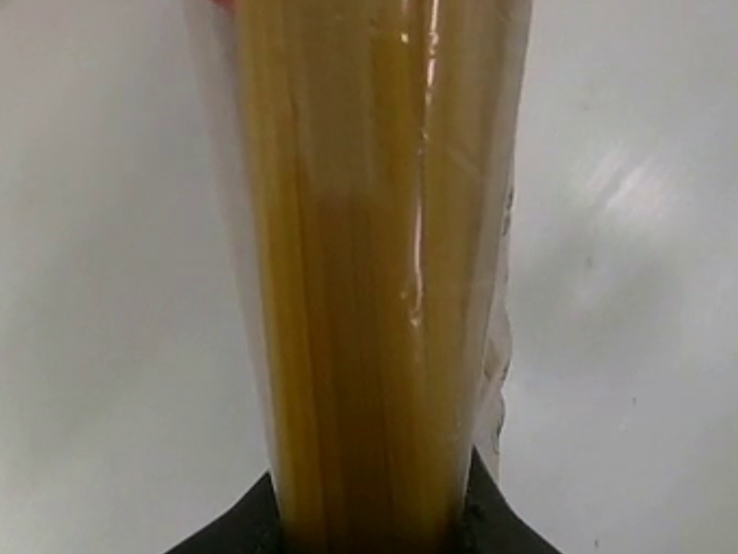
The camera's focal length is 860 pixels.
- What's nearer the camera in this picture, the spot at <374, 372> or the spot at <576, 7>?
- the spot at <374, 372>
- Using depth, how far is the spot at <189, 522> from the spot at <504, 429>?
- approx. 0.141 m
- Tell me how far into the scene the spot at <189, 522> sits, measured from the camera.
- approx. 0.322 m
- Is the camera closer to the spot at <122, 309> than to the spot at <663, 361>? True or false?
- true
